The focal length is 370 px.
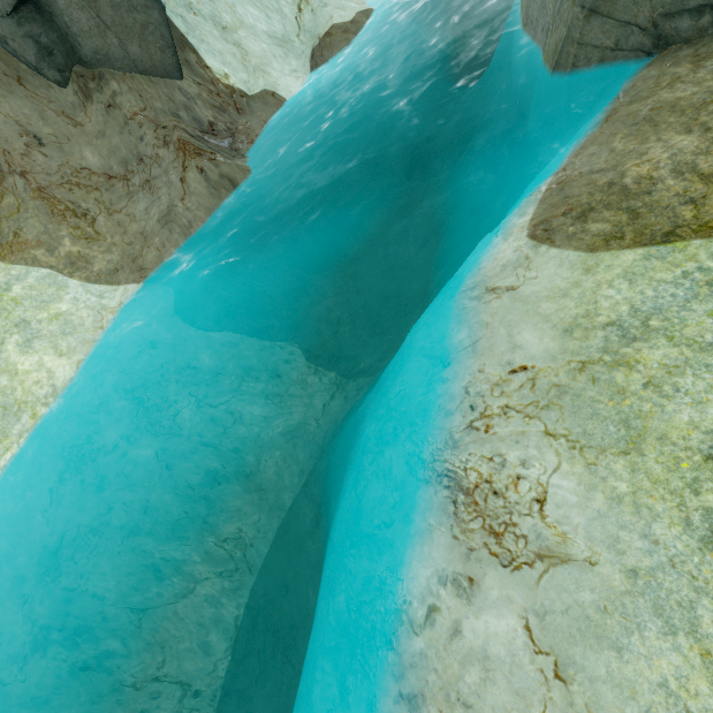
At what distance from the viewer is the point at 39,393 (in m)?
12.0

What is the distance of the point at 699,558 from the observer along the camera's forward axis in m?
3.34

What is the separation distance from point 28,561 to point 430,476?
40.9ft

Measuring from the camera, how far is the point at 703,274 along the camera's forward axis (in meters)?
4.58

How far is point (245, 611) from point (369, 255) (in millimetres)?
14055

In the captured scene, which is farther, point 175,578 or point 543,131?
point 175,578

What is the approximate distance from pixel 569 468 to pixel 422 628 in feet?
8.34

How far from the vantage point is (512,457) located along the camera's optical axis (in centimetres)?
463

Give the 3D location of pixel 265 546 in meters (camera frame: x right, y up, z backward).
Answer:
(-2.94, -6.16, -11.92)

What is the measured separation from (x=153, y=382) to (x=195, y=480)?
3.55 metres

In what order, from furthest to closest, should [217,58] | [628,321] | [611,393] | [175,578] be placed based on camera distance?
[217,58]
[175,578]
[628,321]
[611,393]

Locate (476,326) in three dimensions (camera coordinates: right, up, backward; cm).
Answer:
(198, 49, -607)

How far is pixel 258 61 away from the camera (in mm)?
16631

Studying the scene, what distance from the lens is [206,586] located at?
11.6 metres

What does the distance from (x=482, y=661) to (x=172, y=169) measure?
16.3m

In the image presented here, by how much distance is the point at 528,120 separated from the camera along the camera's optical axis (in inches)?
438

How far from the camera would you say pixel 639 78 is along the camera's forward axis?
7.16m

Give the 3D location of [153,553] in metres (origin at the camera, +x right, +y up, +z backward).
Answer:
(-6.08, -5.92, -11.07)

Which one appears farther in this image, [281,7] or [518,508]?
[281,7]

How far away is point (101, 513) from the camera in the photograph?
431 inches

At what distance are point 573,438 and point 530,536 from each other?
1.24 metres

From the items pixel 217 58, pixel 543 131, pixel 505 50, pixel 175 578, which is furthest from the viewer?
pixel 217 58

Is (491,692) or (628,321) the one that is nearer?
(491,692)
